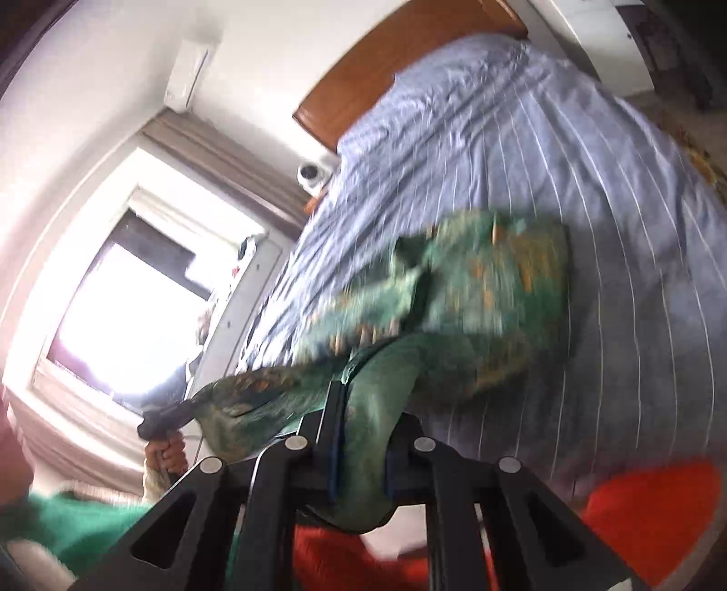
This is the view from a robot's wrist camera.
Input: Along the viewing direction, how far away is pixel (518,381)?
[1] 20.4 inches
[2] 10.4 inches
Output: 2
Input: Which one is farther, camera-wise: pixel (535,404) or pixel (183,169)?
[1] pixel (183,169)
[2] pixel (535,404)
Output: 1
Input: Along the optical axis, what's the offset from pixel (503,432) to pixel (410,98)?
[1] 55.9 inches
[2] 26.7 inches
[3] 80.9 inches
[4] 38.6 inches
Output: 4
